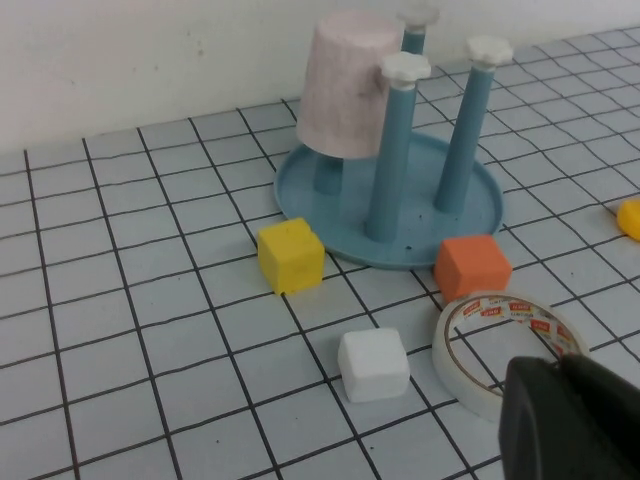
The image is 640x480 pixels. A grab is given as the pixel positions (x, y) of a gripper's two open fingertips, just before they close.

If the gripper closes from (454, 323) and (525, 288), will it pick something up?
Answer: No

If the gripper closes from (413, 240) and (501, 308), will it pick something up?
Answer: No

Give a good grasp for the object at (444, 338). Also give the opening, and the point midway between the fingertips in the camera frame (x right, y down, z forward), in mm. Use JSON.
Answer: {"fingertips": [[420, 303], [517, 273]], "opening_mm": 82, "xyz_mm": [102, 29, 422]}

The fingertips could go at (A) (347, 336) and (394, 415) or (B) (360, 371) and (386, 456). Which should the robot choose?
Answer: A

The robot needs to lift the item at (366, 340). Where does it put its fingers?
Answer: [[323, 379], [416, 367]]

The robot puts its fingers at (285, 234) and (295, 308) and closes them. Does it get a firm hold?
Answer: Yes

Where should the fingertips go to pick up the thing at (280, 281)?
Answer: [[251, 283], [329, 261]]

